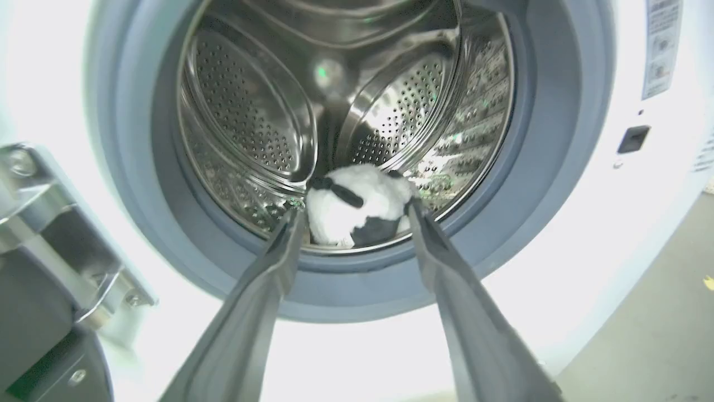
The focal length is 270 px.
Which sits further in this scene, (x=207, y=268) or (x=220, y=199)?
(x=220, y=199)

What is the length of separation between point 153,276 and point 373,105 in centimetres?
47.4

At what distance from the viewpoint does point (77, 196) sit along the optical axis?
0.533 feet

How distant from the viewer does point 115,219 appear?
177mm

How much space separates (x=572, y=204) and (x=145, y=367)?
416 millimetres

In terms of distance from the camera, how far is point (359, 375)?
1.049ft

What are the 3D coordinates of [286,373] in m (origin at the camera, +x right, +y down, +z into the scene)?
(-0.074, 0.201, 0.298)

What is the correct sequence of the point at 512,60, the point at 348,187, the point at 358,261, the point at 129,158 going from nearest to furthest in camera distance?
the point at 129,158
the point at 512,60
the point at 358,261
the point at 348,187

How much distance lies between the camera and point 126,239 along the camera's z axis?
0.187 m

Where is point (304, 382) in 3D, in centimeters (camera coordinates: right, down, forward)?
(-5.5, 21.9, 30.8)

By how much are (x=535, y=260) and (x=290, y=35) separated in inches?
19.06

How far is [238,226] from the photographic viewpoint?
27.7 centimetres

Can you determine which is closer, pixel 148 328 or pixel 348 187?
pixel 148 328

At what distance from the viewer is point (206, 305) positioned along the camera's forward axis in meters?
0.234

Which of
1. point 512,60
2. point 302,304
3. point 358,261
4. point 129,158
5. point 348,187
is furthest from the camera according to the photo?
point 348,187

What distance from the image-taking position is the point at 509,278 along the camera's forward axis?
28.2 centimetres

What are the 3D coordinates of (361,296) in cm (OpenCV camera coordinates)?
(0.9, 10.8, 28.2)

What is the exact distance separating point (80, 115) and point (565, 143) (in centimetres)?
31.6

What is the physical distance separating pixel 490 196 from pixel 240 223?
0.265 meters

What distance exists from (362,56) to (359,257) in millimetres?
377

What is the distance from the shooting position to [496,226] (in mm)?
263

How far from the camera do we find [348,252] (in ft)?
1.130

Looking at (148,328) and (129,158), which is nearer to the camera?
(129,158)
